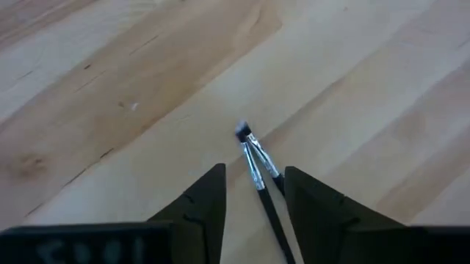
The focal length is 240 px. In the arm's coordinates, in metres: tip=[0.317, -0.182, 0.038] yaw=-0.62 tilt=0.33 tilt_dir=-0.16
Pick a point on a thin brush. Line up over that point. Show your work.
Thin brush: at (244, 130)
Where the gripper would land: (238, 156)
Gap right in the image ≈ 0.003 m
Gap up in the image ≈ 0.015 m
Image right, in the arm's axes = (cos(yaw), sin(yaw)) = (cos(-0.62), sin(-0.62)) = (0.814, -0.581)
Image up, in the arm's axes = (-sin(yaw), cos(yaw)) = (0.581, 0.814)
Move = gap right × image right + gap up × image up = 0.003 × (0.814, -0.581) + 0.015 × (0.581, 0.814) = (0.011, 0.010) m
Target = tip + move = (0.317, -0.182) + (0.011, 0.010) = (0.328, -0.172) m
Length of the move = √(0.011² + 0.010²) = 0.015 m
Lined up before moving (within 0.02 m)? 0.015 < 0.02, so yes
